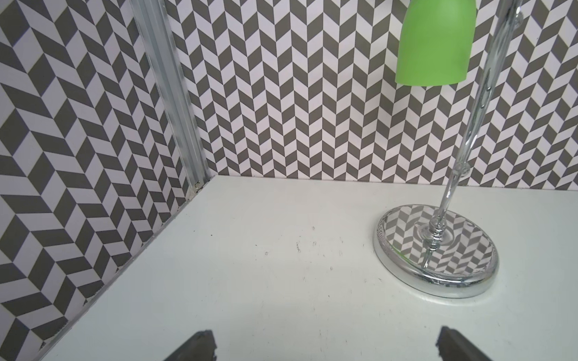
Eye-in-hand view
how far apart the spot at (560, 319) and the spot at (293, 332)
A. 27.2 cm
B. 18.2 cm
A. 27.2 cm
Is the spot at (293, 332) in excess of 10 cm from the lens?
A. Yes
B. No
A. Yes
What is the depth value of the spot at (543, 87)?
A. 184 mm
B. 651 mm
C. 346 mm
C. 346 mm
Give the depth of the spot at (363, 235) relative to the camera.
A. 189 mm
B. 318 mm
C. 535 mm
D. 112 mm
B. 318 mm
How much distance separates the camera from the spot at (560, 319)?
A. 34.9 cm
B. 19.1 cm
B. 19.1 cm
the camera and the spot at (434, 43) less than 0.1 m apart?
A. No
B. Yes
A. No
